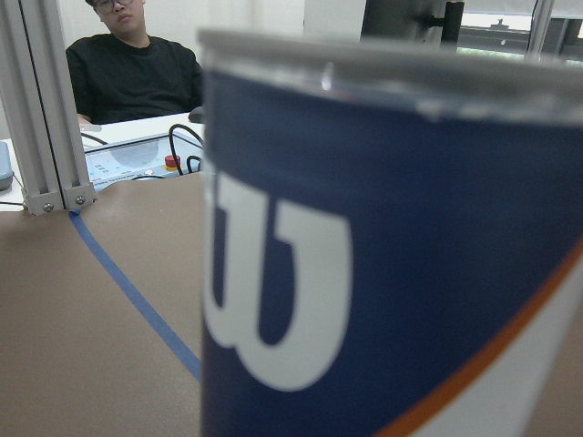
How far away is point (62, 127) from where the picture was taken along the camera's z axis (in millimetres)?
436

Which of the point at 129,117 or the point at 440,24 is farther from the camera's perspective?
the point at 129,117

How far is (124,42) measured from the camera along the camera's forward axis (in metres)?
1.439

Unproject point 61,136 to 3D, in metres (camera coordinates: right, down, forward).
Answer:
(-0.240, -0.088, 0.440)

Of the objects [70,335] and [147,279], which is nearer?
[70,335]

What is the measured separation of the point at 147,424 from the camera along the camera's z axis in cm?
24.5

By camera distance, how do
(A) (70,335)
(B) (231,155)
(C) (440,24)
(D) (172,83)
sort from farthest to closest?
(D) (172,83), (C) (440,24), (A) (70,335), (B) (231,155)

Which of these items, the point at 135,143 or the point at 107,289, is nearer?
the point at 107,289

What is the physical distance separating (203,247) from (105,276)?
0.093m

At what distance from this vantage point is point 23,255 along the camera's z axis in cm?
39.3

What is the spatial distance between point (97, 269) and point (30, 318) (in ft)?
0.232

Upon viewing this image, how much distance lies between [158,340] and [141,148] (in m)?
0.685

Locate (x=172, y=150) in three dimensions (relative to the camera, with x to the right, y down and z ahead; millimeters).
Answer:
(-236, -138, 840)

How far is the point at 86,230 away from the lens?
1.430 feet

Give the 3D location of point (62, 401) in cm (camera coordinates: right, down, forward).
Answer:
(-13.9, 11.1, 25.6)

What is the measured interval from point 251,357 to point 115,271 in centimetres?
26.9

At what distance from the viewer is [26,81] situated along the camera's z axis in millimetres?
403

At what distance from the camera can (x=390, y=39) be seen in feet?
3.067

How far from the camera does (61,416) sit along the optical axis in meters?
0.247

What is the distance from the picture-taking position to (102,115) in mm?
1414

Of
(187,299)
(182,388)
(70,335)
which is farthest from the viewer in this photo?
(187,299)

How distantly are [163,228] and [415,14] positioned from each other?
837 millimetres

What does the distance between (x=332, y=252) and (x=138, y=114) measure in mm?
1466
